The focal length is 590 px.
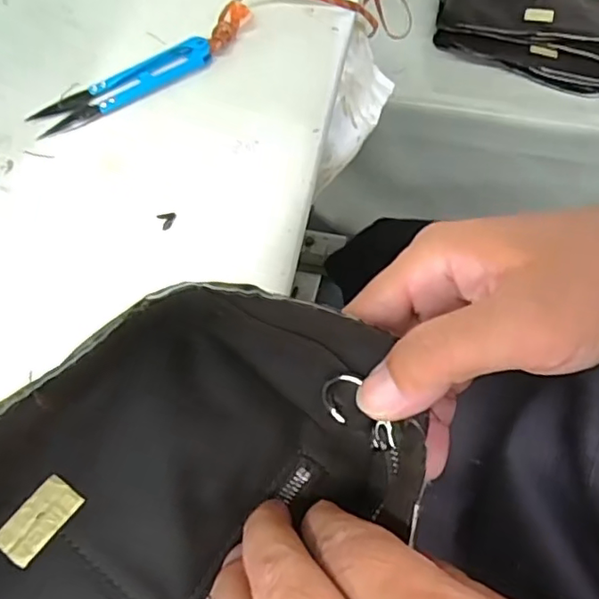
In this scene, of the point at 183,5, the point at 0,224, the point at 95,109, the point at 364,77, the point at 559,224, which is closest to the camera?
the point at 559,224

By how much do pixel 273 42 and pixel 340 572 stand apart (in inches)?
11.30

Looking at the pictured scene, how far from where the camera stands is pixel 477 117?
62.8cm

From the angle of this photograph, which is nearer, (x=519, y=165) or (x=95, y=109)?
(x=95, y=109)

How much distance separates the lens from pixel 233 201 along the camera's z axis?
0.29 metres

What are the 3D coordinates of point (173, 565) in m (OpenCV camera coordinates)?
(-0.044, 0.092, 0.204)

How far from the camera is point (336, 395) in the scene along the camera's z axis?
22.8cm

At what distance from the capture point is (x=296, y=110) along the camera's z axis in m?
0.32

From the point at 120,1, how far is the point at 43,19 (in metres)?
0.05

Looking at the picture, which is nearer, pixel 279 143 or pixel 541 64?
pixel 279 143

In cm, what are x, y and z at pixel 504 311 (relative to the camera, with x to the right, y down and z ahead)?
(6.3, 0.4, 18.3)

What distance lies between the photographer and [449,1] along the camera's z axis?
650 millimetres

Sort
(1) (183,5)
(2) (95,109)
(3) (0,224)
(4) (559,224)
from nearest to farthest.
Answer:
(4) (559,224) < (3) (0,224) < (2) (95,109) < (1) (183,5)

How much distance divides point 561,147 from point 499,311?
0.53 metres

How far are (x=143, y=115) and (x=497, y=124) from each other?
0.44 metres

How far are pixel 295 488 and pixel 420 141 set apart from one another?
1.740ft

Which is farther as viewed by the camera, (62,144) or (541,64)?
(541,64)

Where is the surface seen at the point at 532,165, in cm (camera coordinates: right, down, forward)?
(26.4, -15.2, 66.8)

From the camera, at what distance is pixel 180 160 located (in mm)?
300

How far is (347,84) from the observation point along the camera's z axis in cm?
37.2

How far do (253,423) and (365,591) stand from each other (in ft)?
0.30

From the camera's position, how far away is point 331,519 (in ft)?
0.61

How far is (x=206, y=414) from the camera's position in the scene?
0.23 m
